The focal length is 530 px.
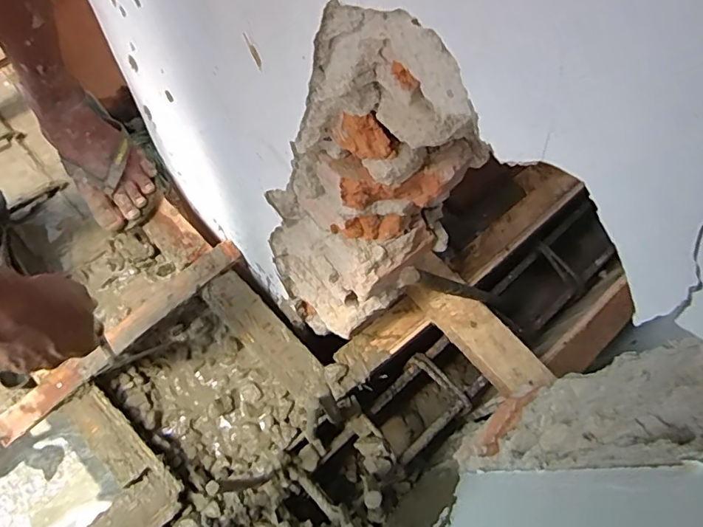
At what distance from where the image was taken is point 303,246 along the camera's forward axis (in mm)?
506

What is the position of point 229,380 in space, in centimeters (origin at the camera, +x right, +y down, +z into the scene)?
(-15.9, 15.3, 68.6)

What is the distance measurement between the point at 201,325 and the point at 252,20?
0.499m

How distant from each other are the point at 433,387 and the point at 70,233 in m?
0.627

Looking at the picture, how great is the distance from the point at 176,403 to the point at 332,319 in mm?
252

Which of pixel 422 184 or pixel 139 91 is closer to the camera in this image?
pixel 422 184

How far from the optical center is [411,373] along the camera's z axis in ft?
2.457

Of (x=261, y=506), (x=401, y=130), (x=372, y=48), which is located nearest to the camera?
(x=372, y=48)

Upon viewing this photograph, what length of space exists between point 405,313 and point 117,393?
0.379 metres

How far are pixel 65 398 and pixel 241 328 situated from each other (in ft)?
0.716

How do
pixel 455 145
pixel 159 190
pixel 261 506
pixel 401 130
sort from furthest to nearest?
pixel 159 190
pixel 261 506
pixel 455 145
pixel 401 130

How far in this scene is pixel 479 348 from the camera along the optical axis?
65.0 cm

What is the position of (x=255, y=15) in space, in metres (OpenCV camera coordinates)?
(-0.048, -0.125, 0.264)

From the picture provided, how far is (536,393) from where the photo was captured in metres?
0.493

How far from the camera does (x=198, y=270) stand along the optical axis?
0.682m

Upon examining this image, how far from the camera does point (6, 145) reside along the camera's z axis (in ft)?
2.723

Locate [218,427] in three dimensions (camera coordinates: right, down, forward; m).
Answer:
(-0.170, 0.210, 0.674)

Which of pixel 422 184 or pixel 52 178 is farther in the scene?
pixel 52 178

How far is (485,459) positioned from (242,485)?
308 millimetres

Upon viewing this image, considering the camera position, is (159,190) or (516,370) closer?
(516,370)

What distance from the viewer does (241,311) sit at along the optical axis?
680mm

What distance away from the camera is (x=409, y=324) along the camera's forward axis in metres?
0.692

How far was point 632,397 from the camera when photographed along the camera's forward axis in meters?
0.341
